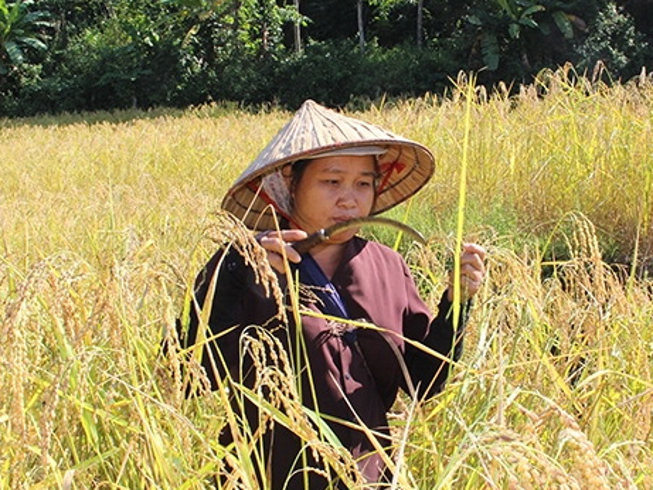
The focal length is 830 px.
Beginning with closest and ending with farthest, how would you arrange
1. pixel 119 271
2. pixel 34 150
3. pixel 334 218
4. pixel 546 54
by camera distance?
1. pixel 119 271
2. pixel 334 218
3. pixel 34 150
4. pixel 546 54

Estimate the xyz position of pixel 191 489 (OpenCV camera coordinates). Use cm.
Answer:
(-21, 38, 130)

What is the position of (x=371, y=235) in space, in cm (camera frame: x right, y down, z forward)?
(20, -4, 356)

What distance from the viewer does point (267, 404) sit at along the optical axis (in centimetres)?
116

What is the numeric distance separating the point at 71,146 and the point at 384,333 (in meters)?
8.13

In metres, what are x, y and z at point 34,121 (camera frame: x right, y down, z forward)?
(-5.96, -2.54, 17.88)

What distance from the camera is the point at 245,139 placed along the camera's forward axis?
8.10 metres

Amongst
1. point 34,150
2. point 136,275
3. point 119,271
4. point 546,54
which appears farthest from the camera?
point 546,54

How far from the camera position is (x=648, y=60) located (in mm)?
17360

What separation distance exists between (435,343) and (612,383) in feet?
1.33

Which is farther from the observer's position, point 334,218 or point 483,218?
point 483,218

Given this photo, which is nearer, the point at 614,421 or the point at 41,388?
the point at 41,388

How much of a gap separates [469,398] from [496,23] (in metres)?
17.8

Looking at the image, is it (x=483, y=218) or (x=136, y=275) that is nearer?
(x=136, y=275)

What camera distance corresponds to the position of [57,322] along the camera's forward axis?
3.41 ft

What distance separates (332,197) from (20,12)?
23.4 m

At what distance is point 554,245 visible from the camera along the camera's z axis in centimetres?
356

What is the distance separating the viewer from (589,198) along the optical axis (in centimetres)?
356

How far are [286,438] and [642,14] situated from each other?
2020cm

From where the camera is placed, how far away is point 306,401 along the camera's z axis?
4.90 ft

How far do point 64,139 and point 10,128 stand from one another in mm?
5615

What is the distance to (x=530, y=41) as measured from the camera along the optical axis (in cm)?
1901

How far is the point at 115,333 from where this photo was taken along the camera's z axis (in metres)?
1.17
